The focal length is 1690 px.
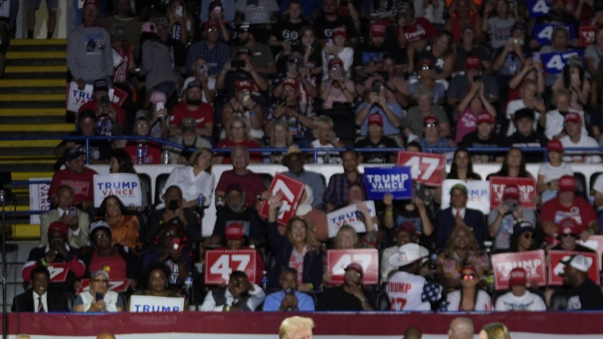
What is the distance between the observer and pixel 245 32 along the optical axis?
68.8ft

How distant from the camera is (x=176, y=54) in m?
21.2

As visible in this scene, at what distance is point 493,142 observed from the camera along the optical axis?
19030 mm

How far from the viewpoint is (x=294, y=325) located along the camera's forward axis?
12.0 meters

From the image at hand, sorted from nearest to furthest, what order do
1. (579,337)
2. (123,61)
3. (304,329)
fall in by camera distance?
(304,329), (579,337), (123,61)

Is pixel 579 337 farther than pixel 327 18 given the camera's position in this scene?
No

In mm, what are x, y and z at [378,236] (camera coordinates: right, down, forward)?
(794, 683, 17308)

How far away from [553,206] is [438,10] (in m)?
4.53

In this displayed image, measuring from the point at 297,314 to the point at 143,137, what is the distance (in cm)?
458

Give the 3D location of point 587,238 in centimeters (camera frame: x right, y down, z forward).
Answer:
(284, 69, 1665)

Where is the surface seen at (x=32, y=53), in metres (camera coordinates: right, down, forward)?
(-3.63, -1.57, 22.91)

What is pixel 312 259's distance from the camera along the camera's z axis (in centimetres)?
1667

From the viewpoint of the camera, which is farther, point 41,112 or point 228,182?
point 41,112

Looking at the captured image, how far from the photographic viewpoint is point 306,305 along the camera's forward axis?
15.6m

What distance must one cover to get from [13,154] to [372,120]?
15.8 ft

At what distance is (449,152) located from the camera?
1915 cm

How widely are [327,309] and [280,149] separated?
3187 millimetres

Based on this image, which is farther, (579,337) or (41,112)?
(41,112)

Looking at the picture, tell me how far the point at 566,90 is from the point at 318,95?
2945 millimetres

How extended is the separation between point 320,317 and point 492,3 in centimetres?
748

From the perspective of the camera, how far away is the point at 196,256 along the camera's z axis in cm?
1742

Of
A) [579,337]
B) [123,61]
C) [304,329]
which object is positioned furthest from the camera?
[123,61]

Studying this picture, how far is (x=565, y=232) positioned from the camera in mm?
16368
